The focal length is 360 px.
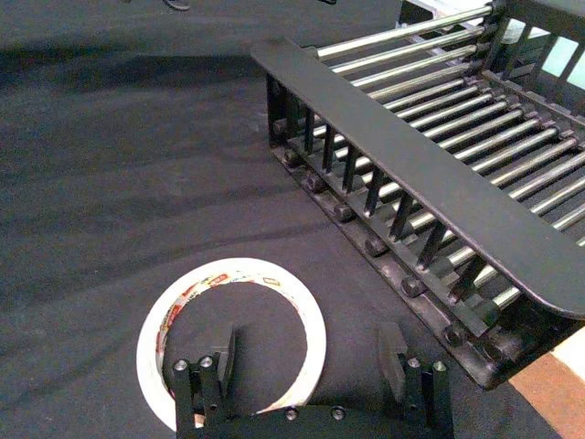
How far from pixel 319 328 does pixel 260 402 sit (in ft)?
0.144

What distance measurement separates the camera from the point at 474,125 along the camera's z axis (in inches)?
12.08

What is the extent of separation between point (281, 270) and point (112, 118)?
23.8cm

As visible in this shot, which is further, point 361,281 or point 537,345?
point 361,281

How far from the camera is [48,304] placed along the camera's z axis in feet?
0.661

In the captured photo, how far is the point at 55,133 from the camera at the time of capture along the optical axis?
0.314 m

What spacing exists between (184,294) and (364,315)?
9.9 centimetres

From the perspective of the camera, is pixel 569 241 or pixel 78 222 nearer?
pixel 569 241

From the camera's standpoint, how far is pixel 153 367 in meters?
0.170

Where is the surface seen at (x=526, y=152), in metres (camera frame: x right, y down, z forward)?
(0.185, -0.058, 0.284)

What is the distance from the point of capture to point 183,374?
0.486ft

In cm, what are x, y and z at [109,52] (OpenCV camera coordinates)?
(-22.1, -20.5, 42.4)

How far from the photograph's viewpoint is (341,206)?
22.9 cm

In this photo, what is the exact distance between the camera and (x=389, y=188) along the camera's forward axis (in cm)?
24.3

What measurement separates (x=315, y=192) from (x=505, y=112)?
20.5 cm

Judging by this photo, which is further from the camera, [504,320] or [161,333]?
[161,333]

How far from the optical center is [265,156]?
0.289 metres

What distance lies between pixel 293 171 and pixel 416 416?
182mm

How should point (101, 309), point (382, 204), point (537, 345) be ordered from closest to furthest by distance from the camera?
point (537, 345) < point (101, 309) < point (382, 204)

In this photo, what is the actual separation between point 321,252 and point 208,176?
0.110 meters

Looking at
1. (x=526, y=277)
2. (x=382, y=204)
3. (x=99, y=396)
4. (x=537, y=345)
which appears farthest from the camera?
(x=382, y=204)

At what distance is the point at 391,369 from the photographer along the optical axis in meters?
0.157

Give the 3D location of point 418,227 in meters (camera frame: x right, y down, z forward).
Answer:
(0.076, 0.001, 0.221)
